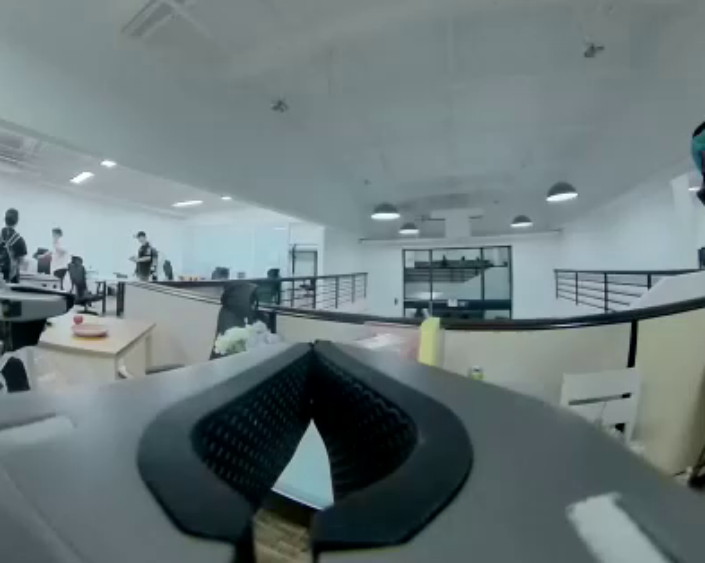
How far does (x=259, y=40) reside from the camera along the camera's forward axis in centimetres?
199.3

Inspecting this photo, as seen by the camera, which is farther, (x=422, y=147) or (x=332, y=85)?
(x=422, y=147)

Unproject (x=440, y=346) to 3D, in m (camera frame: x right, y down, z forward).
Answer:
(0.334, 0.255, 1.047)

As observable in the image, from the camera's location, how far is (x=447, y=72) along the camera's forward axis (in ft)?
8.636

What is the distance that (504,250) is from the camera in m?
7.235

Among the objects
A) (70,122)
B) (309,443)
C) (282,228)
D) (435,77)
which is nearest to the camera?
(309,443)

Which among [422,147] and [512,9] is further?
[422,147]

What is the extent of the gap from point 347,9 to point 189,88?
2057 mm

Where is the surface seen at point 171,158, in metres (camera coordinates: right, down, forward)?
(-2.035, -1.299, 2.384)

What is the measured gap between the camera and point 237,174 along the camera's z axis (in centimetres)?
329.2

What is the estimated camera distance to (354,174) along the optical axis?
18.936 ft

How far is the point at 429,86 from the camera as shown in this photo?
9.569 ft

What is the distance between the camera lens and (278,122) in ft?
12.202

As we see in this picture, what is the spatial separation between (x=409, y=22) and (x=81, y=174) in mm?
6880

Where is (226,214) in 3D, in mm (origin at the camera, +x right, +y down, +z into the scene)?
(-3233, -1641, 6303)

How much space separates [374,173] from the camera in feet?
18.550

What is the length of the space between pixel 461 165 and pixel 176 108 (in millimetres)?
5328

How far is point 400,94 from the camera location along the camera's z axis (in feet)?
10.087

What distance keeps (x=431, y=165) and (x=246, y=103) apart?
3892mm

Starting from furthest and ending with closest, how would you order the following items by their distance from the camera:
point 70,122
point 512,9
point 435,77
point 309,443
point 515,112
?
point 515,112 → point 435,77 → point 512,9 → point 70,122 → point 309,443

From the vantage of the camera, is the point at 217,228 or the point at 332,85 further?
the point at 217,228

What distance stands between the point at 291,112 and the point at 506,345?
12.881ft

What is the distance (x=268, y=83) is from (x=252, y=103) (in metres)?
0.558
